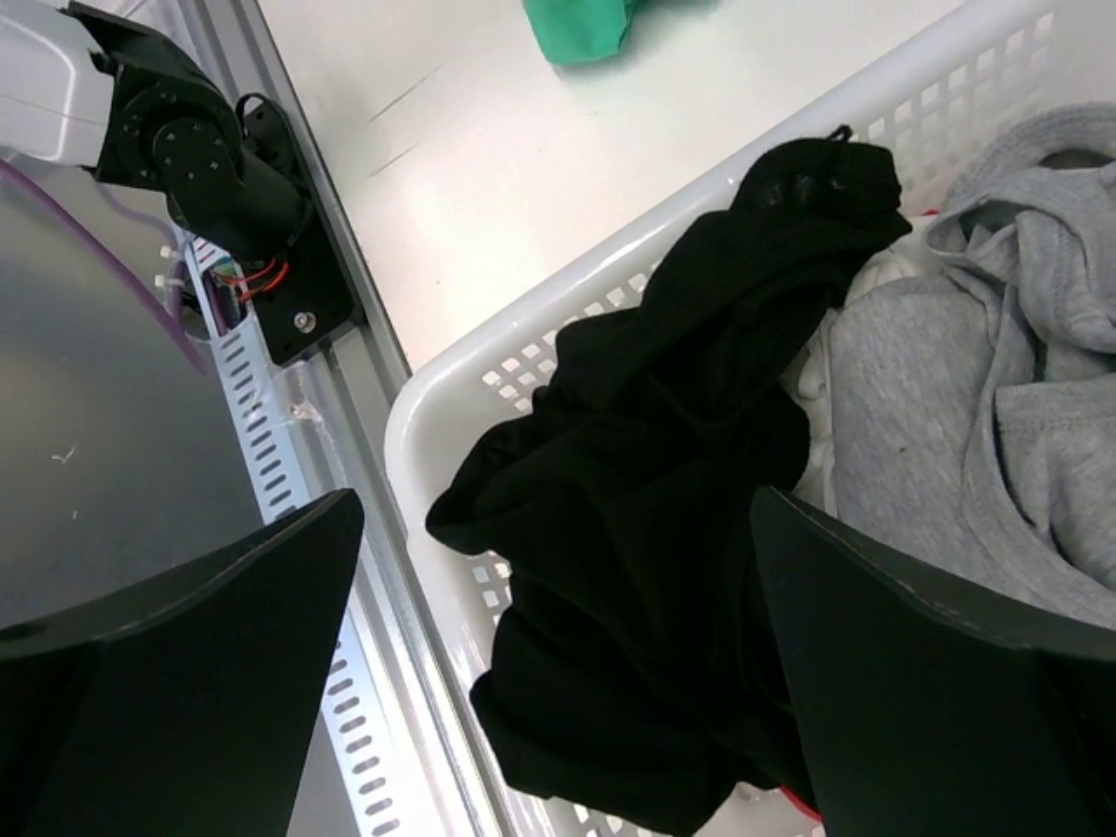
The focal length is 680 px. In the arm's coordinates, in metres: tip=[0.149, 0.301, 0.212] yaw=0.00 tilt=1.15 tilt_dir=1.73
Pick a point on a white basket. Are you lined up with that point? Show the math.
White basket: pixel (998, 61)
Going straight down, the gripper lands at: (632, 532)
Error right in the image ≈ 0.132 m
Error up in the image ≈ 0.168 m
Image right, in the arm's axes = (cos(yaw), sin(yaw)) = (cos(0.00), sin(0.00)) = (1.000, 0.000)
Image up, in the arm's axes = (-sin(yaw), cos(yaw)) = (0.000, 1.000)
Move = error right × image right + error up × image up = 0.132 × (1.000, 0.000) + 0.168 × (0.000, 1.000) = (0.132, 0.168) m
Goal = tip + move = (0.149, 0.301) + (0.132, 0.168) = (0.281, 0.469) m
Length of the move = √(0.132² + 0.168²) = 0.214 m
Lined up (within 0.02 m)? 0.214 ≥ 0.02, so no
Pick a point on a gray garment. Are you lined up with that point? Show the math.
Gray garment: pixel (973, 387)
Going straight down, the gripper lands at: (632, 532)
Error right in the image ≈ 0.104 m
Error up in the image ≈ 0.043 m
Image right, in the arm's axes = (cos(yaw), sin(yaw)) = (cos(0.00), sin(0.00)) = (1.000, 0.000)
Image up, in the arm's axes = (-sin(yaw), cos(yaw)) = (0.000, 1.000)
Move = error right × image right + error up × image up = 0.104 × (1.000, 0.000) + 0.043 × (0.000, 1.000) = (0.104, 0.043) m
Goal = tip + move = (0.149, 0.301) + (0.104, 0.043) = (0.253, 0.344) m
Length of the move = √(0.104² + 0.043²) = 0.113 m
Lined up (within 0.02 m)? 0.113 ≥ 0.02, so no
